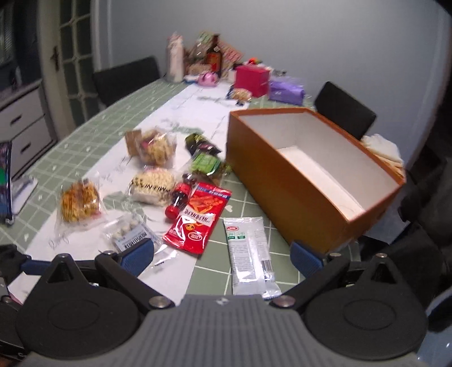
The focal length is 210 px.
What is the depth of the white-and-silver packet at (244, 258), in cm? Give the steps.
True size ≈ 5.8 cm
Opposite edges: (229, 260), (270, 255)
Size in the image = √((270 − 229)² + (260 − 255)²) = 41 px
Distance = focal length × true size / size in the image = 210 × 5.8 / 41 = 29.7 cm
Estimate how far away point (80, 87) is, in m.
1.369
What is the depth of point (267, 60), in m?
0.952
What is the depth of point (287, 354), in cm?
3.7
